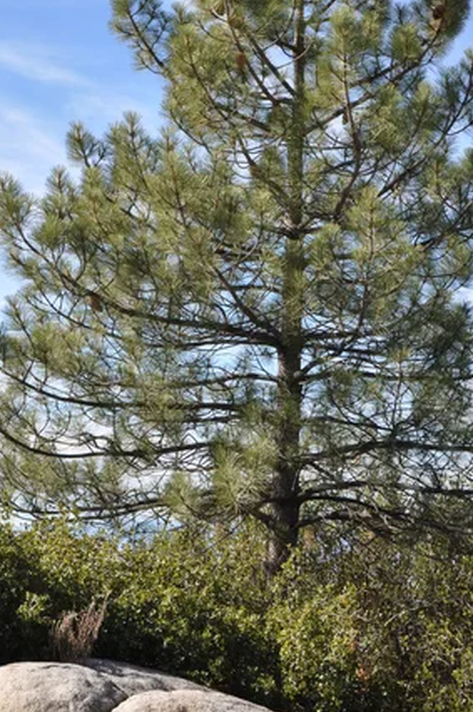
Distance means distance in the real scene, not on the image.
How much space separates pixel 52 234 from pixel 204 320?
1.79 meters

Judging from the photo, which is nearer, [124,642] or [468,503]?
[124,642]

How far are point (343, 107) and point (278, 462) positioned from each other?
11.9ft

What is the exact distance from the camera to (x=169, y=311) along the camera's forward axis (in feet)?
37.3

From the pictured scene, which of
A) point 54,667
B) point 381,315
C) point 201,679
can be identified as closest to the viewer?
point 54,667

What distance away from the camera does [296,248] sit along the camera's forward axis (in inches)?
445

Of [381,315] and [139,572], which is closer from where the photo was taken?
[139,572]

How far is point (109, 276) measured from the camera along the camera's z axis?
11.6m

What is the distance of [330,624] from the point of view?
8.16m

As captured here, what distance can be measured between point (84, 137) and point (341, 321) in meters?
3.87

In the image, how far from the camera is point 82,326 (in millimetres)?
12019

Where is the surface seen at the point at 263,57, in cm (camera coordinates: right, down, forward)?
(29, -325, 1190)

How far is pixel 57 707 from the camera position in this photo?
20.4 ft

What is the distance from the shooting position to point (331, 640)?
7.97m

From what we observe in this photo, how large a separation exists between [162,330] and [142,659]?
4285 mm

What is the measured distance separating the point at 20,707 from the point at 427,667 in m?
3.52

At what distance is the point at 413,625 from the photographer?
30.1 ft

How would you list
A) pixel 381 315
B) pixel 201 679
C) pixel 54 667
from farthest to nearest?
pixel 381 315 → pixel 201 679 → pixel 54 667

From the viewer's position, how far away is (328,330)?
1131cm

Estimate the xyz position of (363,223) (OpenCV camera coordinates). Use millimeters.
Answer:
(1154, -1207, 9980)

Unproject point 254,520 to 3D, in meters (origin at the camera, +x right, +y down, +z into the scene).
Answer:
(0.19, 1.69, 11.46)

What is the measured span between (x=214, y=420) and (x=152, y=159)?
2838 mm

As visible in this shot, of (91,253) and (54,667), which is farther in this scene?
(91,253)
